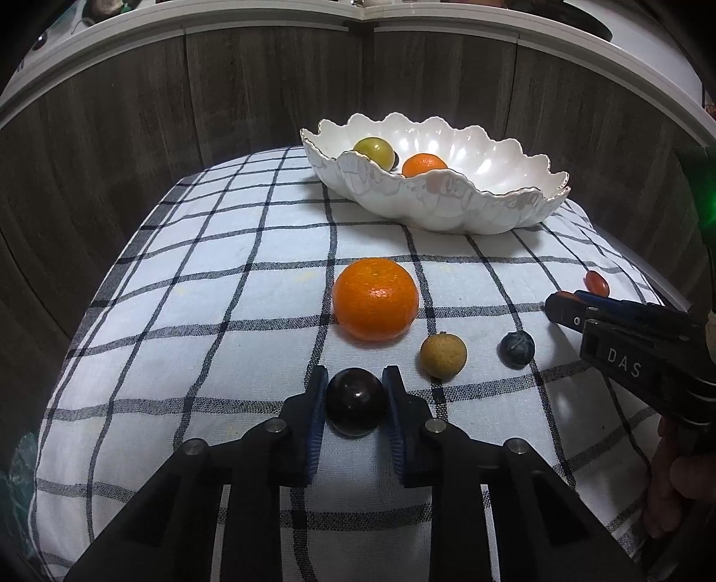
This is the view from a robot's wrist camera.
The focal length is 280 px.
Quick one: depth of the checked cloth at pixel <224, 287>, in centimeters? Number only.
17.5
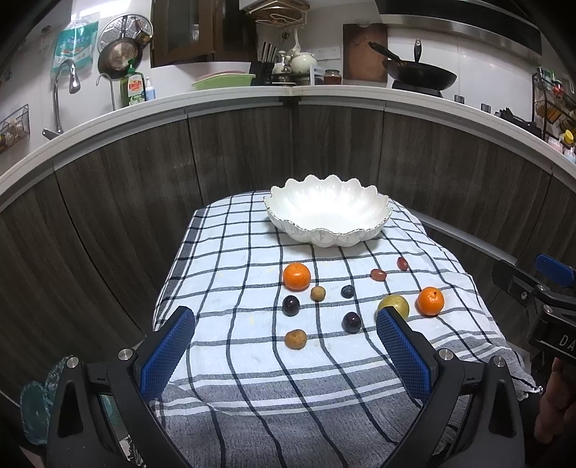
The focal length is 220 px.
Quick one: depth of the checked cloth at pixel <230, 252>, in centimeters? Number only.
43.9
